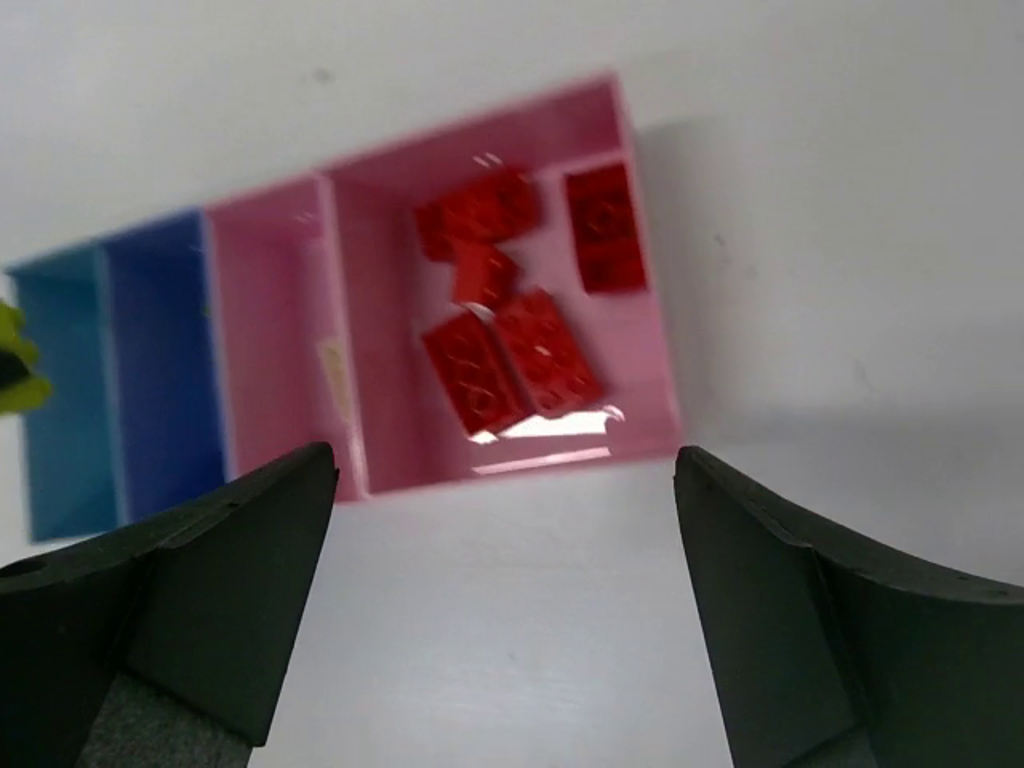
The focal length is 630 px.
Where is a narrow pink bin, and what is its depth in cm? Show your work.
Pixel: (336, 228)
Opposite edges: (406, 142), (460, 480)
Size in the image = √((460 - 406)² + (480 - 142)²) = 342 px
Actual size ≈ 17.9 cm
Depth = focal length · actual size / size in the image = 630 · 17.9 / 342 = 33.0 cm
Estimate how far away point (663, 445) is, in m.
0.320
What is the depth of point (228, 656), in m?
0.099
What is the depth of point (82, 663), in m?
0.067
